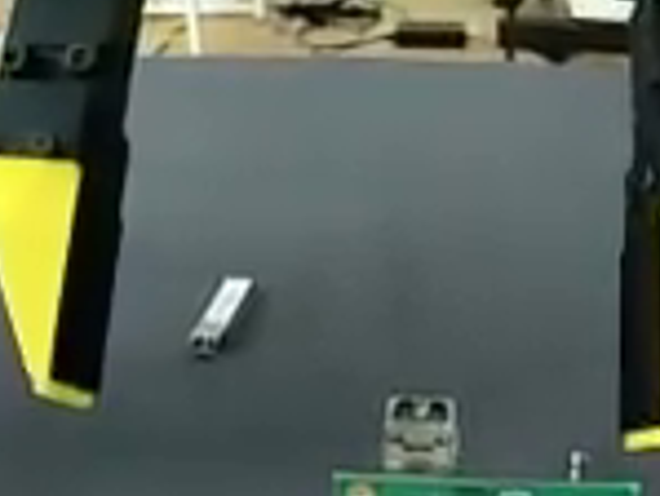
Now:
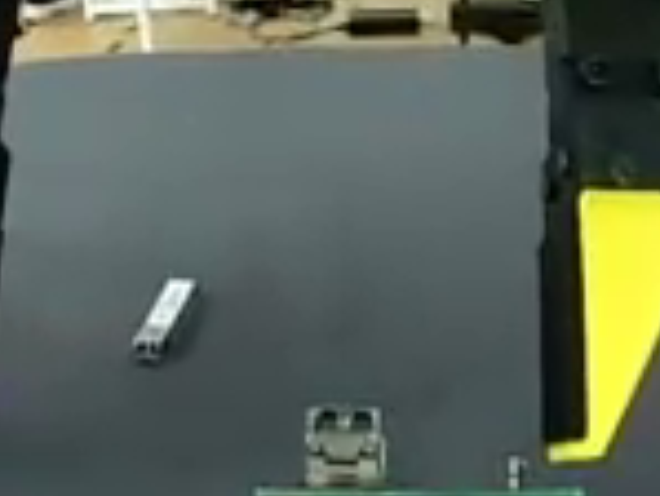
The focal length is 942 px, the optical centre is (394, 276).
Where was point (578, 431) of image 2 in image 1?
[656, 419]
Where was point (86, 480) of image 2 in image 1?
[141, 467]
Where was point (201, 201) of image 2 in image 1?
[263, 202]
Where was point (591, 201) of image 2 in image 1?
out of view
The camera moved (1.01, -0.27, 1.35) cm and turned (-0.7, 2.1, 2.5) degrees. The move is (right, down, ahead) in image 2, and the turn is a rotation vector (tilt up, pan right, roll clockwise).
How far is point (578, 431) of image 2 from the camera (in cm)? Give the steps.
In image 1: (656, 419)
Lens distortion: too large to triangulate
Estimated depth ≈ 12.9 cm
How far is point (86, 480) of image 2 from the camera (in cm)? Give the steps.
In image 1: (141, 467)
Lens distortion: too large to triangulate
Estimated depth ≈ 37.6 cm
